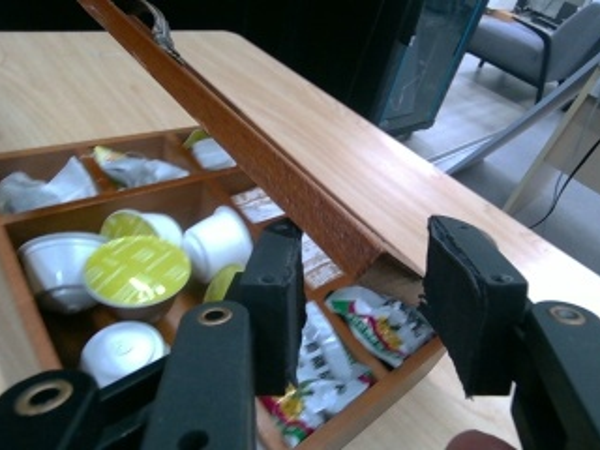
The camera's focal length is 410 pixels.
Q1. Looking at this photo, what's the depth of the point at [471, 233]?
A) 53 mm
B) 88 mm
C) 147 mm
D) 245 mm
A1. B

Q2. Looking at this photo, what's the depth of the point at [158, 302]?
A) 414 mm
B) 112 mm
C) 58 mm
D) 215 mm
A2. D

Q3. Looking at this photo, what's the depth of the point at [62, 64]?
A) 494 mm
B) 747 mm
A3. A

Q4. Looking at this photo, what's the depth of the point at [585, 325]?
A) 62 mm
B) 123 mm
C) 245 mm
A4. A

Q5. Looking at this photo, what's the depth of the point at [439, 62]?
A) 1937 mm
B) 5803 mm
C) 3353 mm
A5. A

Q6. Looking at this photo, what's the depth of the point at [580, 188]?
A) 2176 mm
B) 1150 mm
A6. A

